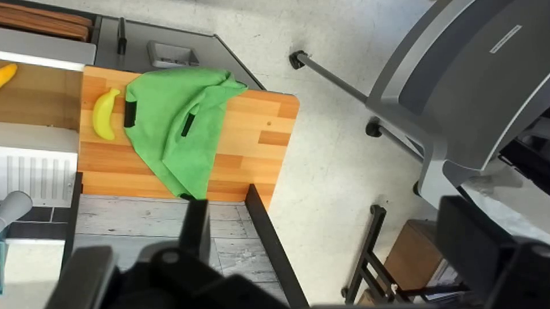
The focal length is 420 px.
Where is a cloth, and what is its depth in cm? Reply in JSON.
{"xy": [180, 120], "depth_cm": 70.5}
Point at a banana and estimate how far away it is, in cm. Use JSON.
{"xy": [105, 115], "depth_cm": 70.6}
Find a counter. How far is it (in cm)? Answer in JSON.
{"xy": [254, 155], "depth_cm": 79.9}
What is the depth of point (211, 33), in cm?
124.4
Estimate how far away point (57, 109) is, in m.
0.792
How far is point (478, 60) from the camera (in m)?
0.829
